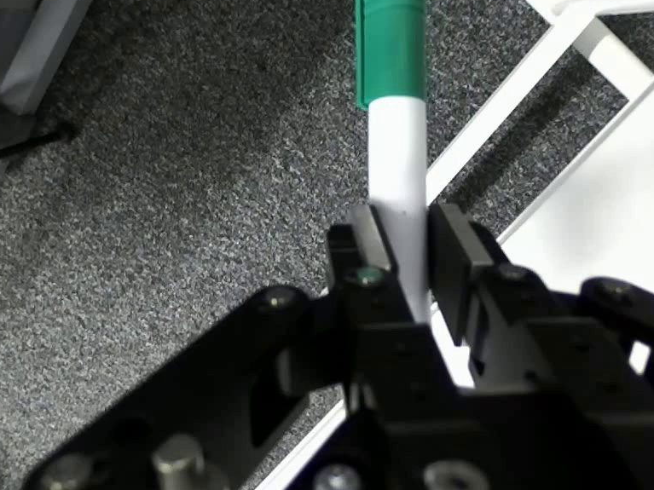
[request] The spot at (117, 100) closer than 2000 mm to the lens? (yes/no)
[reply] yes
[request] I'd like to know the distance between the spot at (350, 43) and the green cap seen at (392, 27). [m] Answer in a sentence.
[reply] The real-world distance between the spot at (350, 43) and the green cap seen at (392, 27) is approximately 0.705 m.
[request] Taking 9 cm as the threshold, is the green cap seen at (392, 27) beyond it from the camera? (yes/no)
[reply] yes
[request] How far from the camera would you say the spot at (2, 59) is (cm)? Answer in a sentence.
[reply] Along the camera's viewing axis, the spot at (2, 59) is 82.7 cm out.
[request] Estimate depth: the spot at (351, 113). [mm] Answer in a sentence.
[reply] The camera is separated from the spot at (351, 113) by 868 mm.
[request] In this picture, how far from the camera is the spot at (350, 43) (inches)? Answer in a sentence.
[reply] Measured from the camera, the spot at (350, 43) is 33.0 in away.
